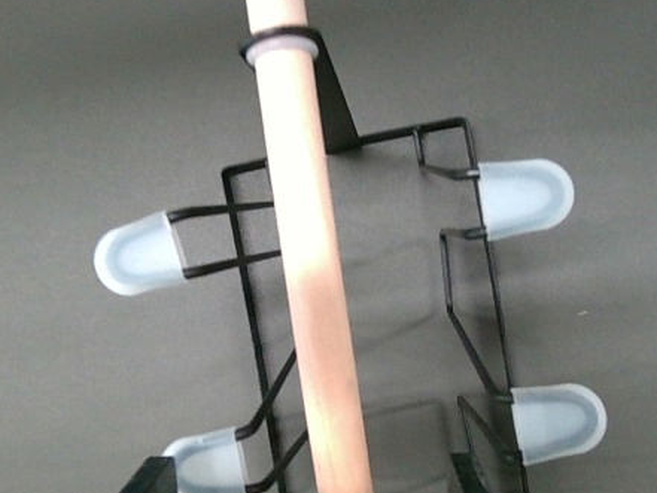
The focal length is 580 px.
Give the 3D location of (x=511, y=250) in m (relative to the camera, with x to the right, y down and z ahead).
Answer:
(0.096, 0.002, 0.300)

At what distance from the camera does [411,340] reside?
30.5 centimetres

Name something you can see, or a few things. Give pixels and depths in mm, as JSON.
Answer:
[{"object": "pale-tipped pegs", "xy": [136, 252], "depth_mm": 157}, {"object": "rod", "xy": [315, 277], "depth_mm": 133}]

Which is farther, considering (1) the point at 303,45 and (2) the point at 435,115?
(2) the point at 435,115

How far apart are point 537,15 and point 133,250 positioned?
24.6 cm

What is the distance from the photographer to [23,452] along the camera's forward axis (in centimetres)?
33.1

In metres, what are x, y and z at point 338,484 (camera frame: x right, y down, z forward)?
(0.002, 0.056, 0.132)

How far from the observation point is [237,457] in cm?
15.6

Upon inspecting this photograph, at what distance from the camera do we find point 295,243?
13.3cm

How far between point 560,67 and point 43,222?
0.29m

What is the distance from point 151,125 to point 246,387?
15.3 cm

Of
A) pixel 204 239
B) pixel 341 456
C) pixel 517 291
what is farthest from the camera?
pixel 204 239

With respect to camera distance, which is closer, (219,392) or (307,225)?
(307,225)

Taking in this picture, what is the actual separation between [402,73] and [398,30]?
2.3 cm

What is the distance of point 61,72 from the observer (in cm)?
33.0

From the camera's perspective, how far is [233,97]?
31.9 centimetres

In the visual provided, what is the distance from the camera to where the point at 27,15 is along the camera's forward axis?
33.3cm

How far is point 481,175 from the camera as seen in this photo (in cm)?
15.4
